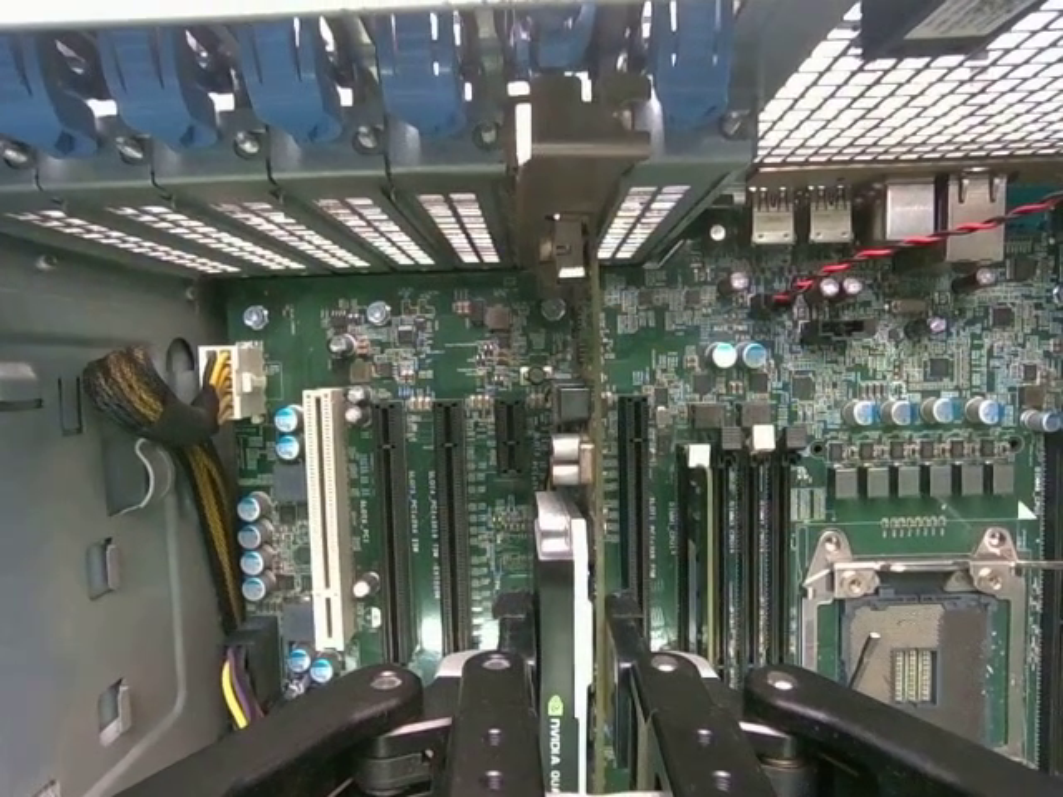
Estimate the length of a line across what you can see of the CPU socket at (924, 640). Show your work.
Actual size: about 7.7 cm
Edge pixels: (801, 638), (1026, 642)
Apparent size = sqrt((1026 - 801)^2 + (642 - 638)^2) = 225 px
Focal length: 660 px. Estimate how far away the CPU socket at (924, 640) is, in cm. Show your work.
Distance from the camera = focal length * actual size / apparent size = 660 * 7.7 / 225 = 22.6 cm
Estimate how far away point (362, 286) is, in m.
0.218
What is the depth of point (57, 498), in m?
0.151
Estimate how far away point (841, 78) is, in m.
0.125
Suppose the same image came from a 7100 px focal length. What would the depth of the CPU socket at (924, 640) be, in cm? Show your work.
Distance from the camera = focal length * actual size / apparent size = 7100 * 7.7 / 225 = 243.0 cm
